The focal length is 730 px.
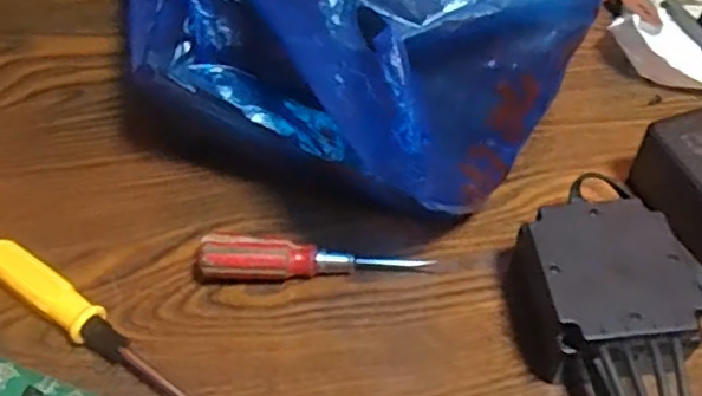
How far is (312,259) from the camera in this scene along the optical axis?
0.404 meters

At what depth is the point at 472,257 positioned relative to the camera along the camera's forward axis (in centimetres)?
42.2

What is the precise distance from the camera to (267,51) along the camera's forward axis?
0.390 m

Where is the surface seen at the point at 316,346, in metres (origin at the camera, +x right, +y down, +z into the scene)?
(-0.018, 0.077, 0.394)

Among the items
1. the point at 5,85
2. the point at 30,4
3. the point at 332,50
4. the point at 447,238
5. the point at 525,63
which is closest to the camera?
the point at 332,50

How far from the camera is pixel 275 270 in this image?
403mm

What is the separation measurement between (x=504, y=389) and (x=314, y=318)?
105 millimetres

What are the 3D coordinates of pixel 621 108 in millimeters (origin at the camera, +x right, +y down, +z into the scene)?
(187, -62, 495)

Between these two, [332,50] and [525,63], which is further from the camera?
[525,63]

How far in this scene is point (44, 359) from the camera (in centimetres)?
39.2

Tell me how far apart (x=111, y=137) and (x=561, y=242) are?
0.968 ft

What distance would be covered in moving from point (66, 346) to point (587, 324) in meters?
0.259

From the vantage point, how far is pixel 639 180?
43.7cm

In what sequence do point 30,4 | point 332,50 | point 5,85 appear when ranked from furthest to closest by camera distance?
point 30,4
point 5,85
point 332,50

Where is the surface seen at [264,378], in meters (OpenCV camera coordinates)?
(-0.043, 0.090, 0.384)

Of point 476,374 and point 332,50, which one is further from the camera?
point 476,374

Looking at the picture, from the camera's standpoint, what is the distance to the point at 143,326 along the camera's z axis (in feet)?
1.308

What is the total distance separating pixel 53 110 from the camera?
0.512 meters

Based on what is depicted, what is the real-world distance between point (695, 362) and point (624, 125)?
6.68 inches

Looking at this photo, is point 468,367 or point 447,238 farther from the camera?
point 447,238

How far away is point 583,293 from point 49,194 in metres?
0.325

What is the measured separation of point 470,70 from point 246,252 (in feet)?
0.504

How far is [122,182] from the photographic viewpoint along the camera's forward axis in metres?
0.469
